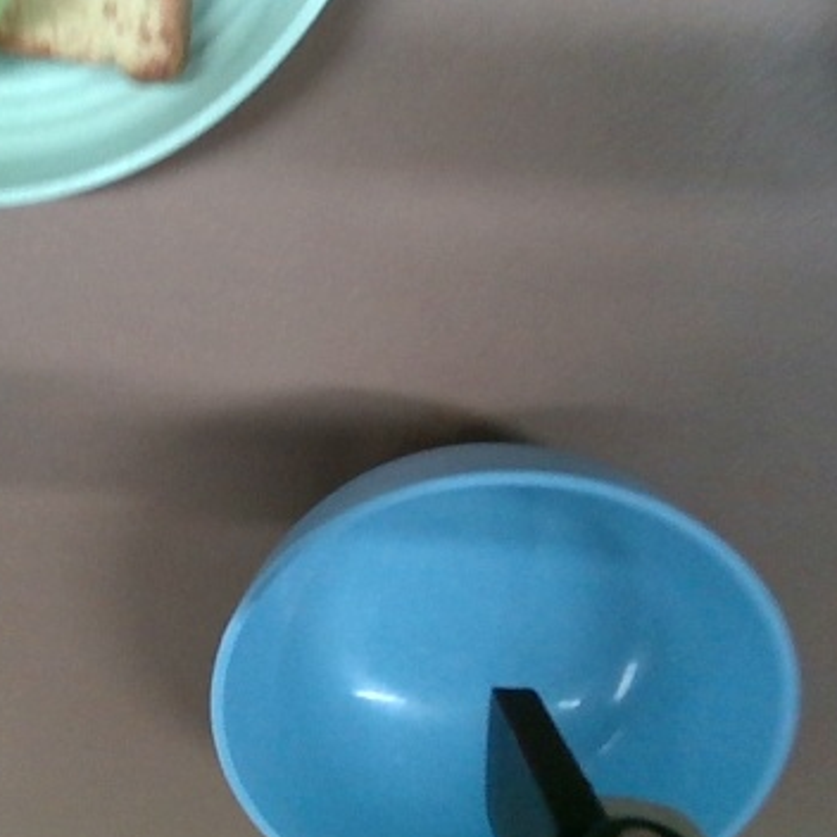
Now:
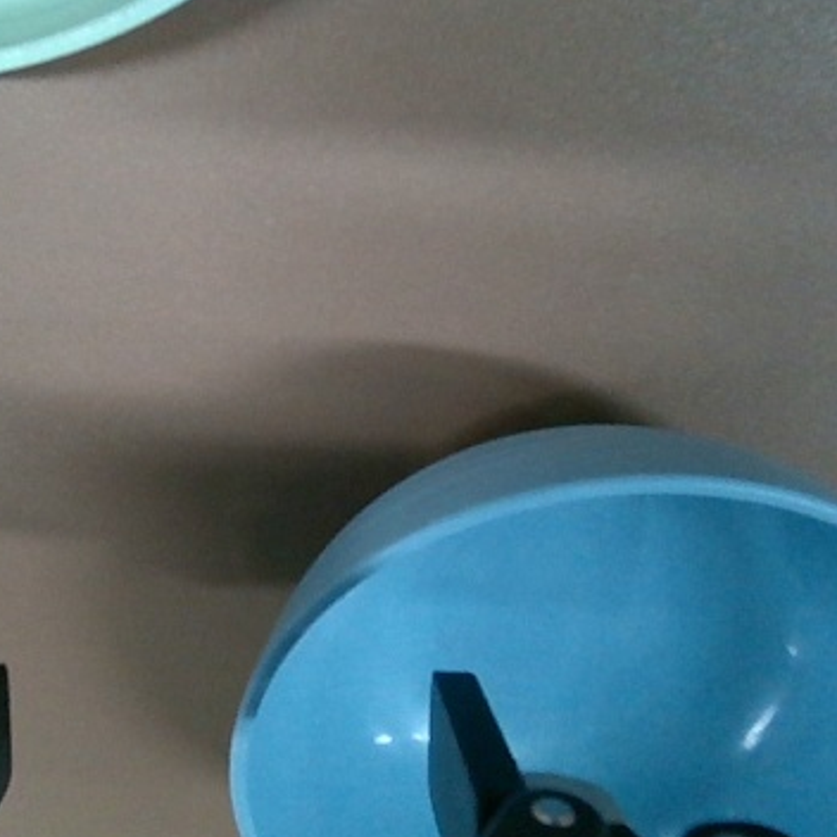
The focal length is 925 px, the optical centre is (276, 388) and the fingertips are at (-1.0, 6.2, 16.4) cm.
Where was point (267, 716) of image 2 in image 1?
[241, 666]
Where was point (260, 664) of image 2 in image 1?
[237, 614]
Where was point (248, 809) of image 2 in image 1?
[226, 742]
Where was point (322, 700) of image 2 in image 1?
[286, 655]
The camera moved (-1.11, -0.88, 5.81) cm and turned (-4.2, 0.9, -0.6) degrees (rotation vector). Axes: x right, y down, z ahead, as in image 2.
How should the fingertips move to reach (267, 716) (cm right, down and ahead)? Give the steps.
Match in image 1: (241, 666)
Lens distortion: small
With the camera's turn undone = (241, 666) rotated by (4.2, -0.9, 0.6) degrees = (225, 593)
Shift in y = 593 - 716 = -123 px
Pixels from centre = 593 - 388 = 205 px
Depth = (focal length · move down - pixels from centre · move ahead) / shift = (925 · (-0.88) - 205 · 5.81) / (-123) = (-814 - 1191.05) / (-123) = -2005.05 / (-123) = 16.3 cm
Right of the camera = (x - centre x) · depth / focal length = (267 - 276) · 16.3 / 925 = -0.2 cm
Down from the camera = (y - centre y) · depth / focal length = (716 - 388) · 16.3 / 925 = 5.8 cm
From the fingertips = (right, down, depth) - fingertips = (-0.2, 5.8, 16.3) - (-1.0, 6.2, 16.4) = (0.8, -0.4, -0.1) cm
Between the fingers? yes
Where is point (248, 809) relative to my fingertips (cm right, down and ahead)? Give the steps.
Match in image 1: (226, 742)
Lens distortion: small
With the camera's turn undone = (226, 742) rotated by (4.2, -0.9, 0.6) degrees = (210, 666)
Shift in y = 666 - 809 = -143 px
Pixels from centre = 666 - 388 = 278 px
Depth = (focal length · move down - pixels from centre · move ahead) / shift = (925 · (-0.88) - 278 · 5.81) / (-143) = (-814 - 1615.18) / (-143) = -2429.18 / (-143) = 17.0 cm
Right of the camera = (x - centre x) · depth / focal length = (248 - 276) · 17.0 / 925 = -0.5 cm
Down from the camera = (y - centre y) · depth / focal length = (809 - 388) · 17.0 / 925 = 7.7 cm
From the fingertips = (right, down, depth) - fingertips = (-0.5, 7.7, 17.0) - (-1.0, 6.2, 16.4) = (0.5, 1.5, 0.6) cm
Between the fingers? maybe
